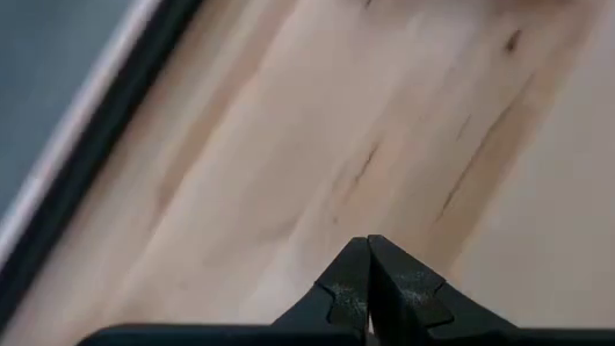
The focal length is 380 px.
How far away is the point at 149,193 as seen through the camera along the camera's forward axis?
29.3 cm

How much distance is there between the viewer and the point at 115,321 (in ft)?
0.976

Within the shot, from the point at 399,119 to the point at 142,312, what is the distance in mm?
246

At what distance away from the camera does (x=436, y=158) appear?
10.72 inches

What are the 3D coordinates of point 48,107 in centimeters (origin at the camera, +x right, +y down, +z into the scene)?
(-19.1, -4.8, 29.2)

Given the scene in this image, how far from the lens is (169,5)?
274 mm

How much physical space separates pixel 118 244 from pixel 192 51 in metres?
0.156

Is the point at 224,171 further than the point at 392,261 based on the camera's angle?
Yes

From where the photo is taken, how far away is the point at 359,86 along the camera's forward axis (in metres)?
0.276

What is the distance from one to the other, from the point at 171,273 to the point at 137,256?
0.029 meters

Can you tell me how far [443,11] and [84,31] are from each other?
0.263m

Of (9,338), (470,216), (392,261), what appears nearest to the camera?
(392,261)

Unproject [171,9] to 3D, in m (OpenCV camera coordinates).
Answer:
(-0.095, -0.114, 0.274)

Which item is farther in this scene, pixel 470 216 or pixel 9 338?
pixel 9 338

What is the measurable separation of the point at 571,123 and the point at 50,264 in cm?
40.9

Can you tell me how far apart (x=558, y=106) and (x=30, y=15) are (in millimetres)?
393

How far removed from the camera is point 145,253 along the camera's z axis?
294 millimetres

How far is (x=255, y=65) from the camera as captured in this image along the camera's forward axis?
11.14 inches

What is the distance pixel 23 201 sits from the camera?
0.956ft

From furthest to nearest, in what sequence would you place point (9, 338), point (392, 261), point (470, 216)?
point (9, 338) > point (470, 216) > point (392, 261)

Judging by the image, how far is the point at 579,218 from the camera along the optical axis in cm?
26.4

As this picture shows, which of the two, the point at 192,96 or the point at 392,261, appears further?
the point at 192,96

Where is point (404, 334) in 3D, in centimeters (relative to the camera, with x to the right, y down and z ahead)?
(1.9, 3.3, 7.3)
